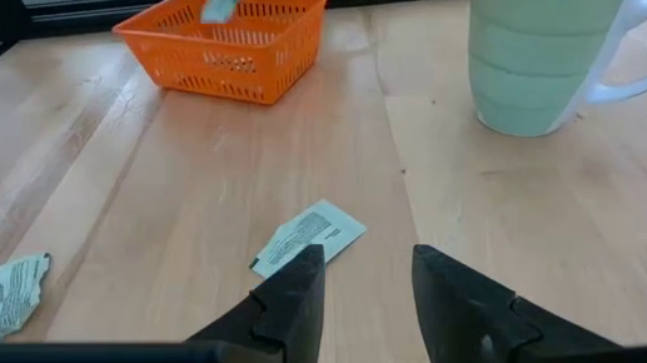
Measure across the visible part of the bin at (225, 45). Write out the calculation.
Physical size ~ 16.2 cm
Edge pixels: (120, 35), (317, 50)
Apparent size = sqrt((317 - 120)**2 + (50 - 35)**2) = 198 px
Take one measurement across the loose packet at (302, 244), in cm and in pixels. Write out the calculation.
Physical size ~ 6.0 cm
Edge pixels: (262, 277), (344, 211)
Apparent size = sqrt((344 - 262)**2 + (277 - 211)**2) = 105 px
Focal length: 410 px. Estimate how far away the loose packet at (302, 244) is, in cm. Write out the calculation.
Distance = focal length * physical size / apparent size = 410 * 6.0 / 105 = 23.4 cm
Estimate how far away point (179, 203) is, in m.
0.253
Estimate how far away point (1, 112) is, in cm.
36.1
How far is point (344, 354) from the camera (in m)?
0.174
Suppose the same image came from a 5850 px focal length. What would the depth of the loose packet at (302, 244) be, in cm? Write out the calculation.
Distance = focal length * physical size / apparent size = 5850 * 6.0 / 105 = 334.3 cm
